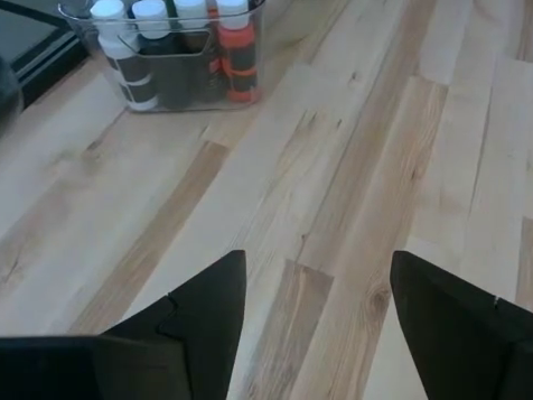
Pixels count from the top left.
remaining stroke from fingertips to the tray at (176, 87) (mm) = 267
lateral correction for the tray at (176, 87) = left
